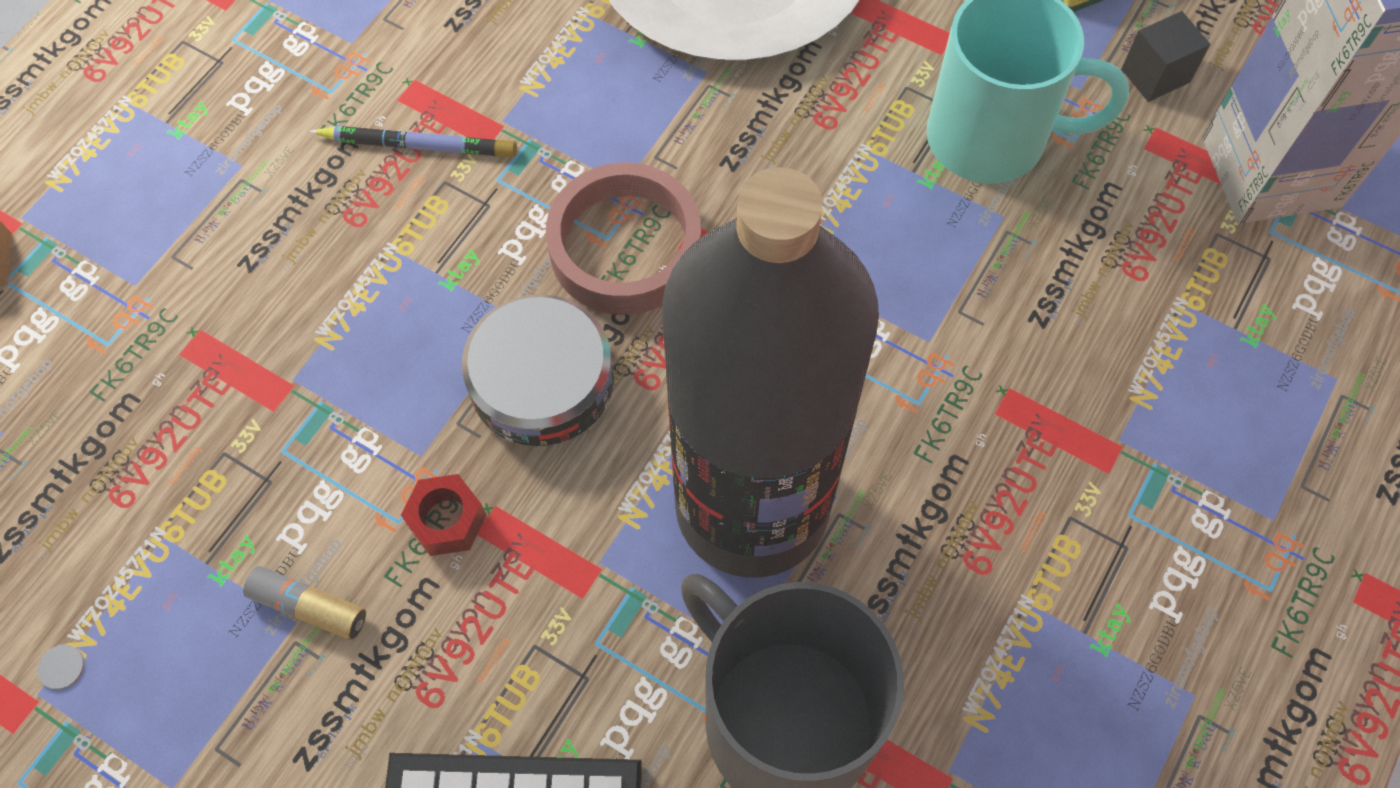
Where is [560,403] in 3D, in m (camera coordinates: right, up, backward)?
(-0.078, -0.005, -0.732)

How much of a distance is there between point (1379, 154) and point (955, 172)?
24.5cm

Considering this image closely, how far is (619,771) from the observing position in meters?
0.669

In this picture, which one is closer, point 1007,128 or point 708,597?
point 708,597

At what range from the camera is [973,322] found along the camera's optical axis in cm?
79.1

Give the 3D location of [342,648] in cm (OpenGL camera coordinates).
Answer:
(-19.4, -13.8, -71.1)

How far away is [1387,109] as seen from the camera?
724 mm

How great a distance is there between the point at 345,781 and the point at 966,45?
1.836 ft

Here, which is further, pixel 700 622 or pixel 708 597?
pixel 700 622

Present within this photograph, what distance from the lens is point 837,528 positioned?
2.419 feet

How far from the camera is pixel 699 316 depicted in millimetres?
506

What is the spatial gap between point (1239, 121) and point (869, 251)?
235mm

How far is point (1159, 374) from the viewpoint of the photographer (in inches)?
30.54

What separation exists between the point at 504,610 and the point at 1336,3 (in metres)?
0.542

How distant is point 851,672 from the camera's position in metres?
0.696

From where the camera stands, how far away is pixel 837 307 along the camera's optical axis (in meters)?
0.499

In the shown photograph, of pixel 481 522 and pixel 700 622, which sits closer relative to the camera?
pixel 700 622
